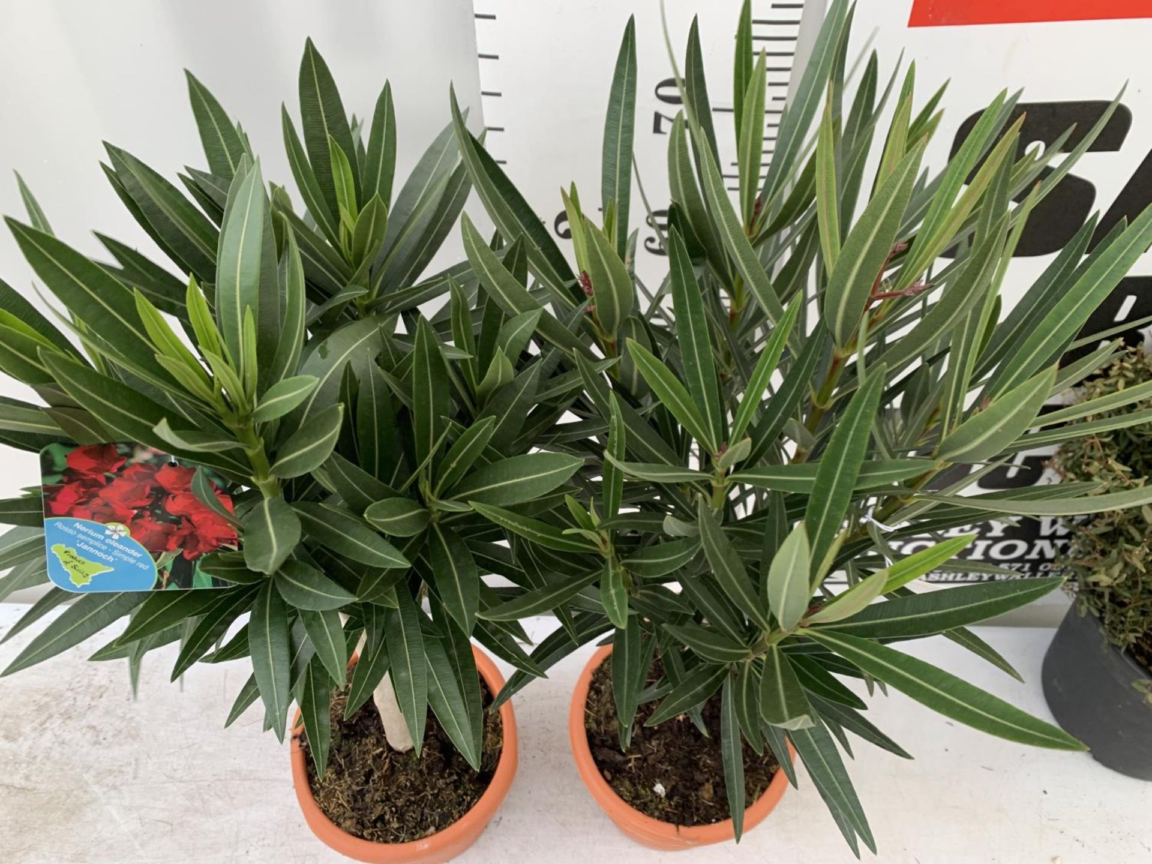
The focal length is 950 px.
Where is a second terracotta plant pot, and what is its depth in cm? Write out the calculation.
Position in the image: (630, 813)
Edges: (568, 733), (729, 839)
Size in the image = √((729 - 568)² + (839 - 733)²) = 193 px
Actual size ≈ 16.0 cm
Distance from the camera = focal length · actual size / size in the image = 950 · 16.0 / 193 = 78.8 cm
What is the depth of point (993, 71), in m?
0.786
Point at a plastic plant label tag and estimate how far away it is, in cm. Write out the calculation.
Position in the image: (130, 518)
Edges: (45, 503), (236, 537)
Size in the image = √((236 - 45)² + (537 - 503)²) = 194 px
Actual size ≈ 10.5 cm
Distance from the camera = focal length · actual size / size in the image = 950 · 10.5 / 194 = 51.4 cm
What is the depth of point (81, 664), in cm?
101.5
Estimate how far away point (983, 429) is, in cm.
48.5
